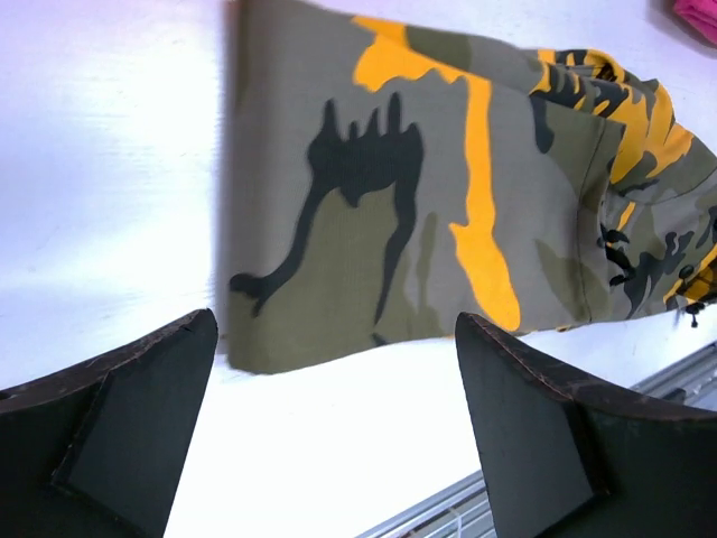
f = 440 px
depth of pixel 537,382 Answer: approximately 0.086 m
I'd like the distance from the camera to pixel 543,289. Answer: approximately 0.381 m
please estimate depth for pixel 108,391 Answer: approximately 0.086 m
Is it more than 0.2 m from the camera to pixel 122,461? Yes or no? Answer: no
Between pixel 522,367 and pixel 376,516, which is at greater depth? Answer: pixel 376,516
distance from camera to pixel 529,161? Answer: approximately 0.360 m
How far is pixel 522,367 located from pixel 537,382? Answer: approximately 0.009 m
